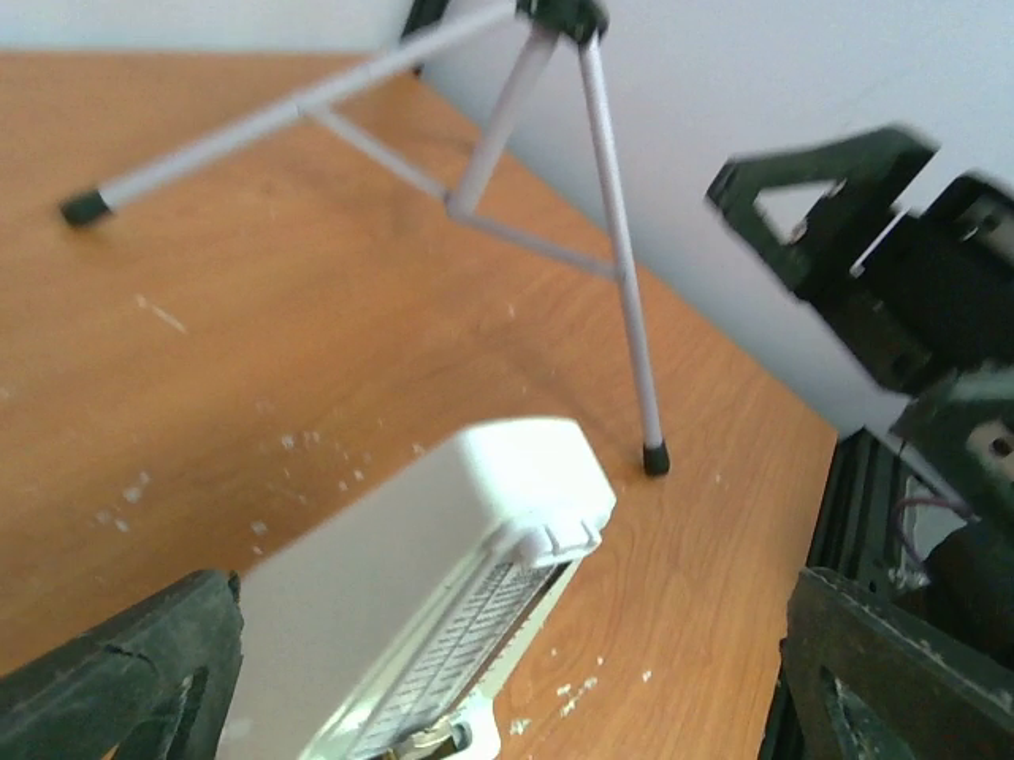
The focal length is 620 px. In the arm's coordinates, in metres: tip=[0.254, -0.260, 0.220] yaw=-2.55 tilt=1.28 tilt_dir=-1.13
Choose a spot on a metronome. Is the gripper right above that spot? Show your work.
Metronome: at (415, 594)
Spot straight below the gripper: below the image
Offset right in the image: about 0.001 m
Offset up in the image: about 0.027 m
Image right, in the arm's axes = (cos(yaw), sin(yaw)) = (cos(-2.55), sin(-2.55)) = (-0.830, -0.558)
Image up, in the arm's axes = (-sin(yaw), cos(yaw)) = (0.558, -0.830)
Move = offset right * image right + offset up * image up = 0.001 * (-0.830, -0.558) + 0.027 * (0.558, -0.830) = (0.014, -0.023) m
New position = tip + move = (0.254, -0.260) + (0.014, -0.023) = (0.268, -0.283) m
Length of the move = sqrt(0.014^2 + (-0.023)^2) = 0.027 m
Lined up (within 0.02 m)? 0.027 >= 0.02, so no
